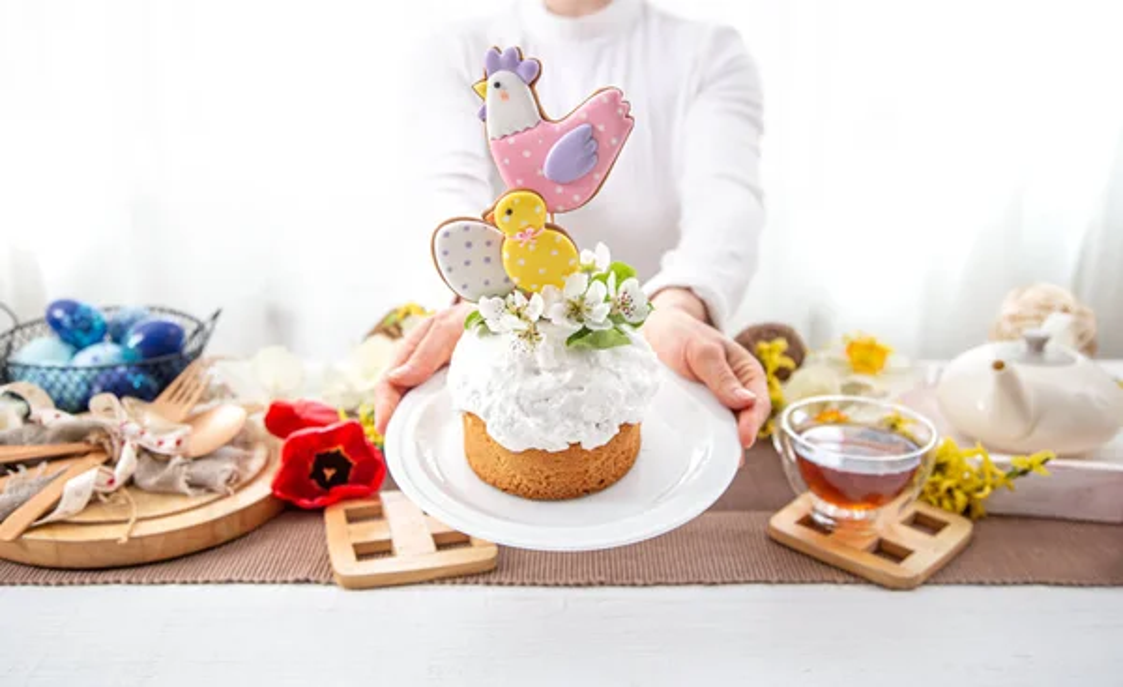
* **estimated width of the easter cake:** 10.6 centimeters
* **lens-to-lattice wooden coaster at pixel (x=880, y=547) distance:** 96.5 centimeters
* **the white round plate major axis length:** 19.9 centimeters
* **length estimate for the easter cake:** 24.8 centimeters
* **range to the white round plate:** 83.3 centimeters
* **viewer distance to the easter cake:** 83.3 centimeters
